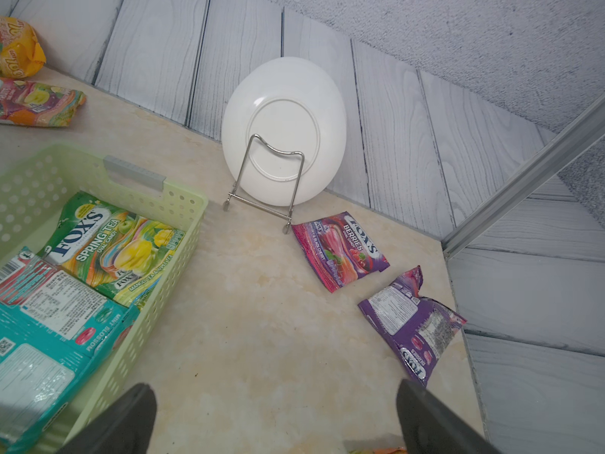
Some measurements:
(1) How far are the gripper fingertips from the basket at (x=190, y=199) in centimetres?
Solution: It measures 29.4 centimeters.
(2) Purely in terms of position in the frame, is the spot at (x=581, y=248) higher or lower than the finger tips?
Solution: In the frame, the spot at (x=581, y=248) appears higher than the finger tips.
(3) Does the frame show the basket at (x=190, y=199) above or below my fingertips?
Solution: The basket at (x=190, y=199) appears above the fingertips in the frame.
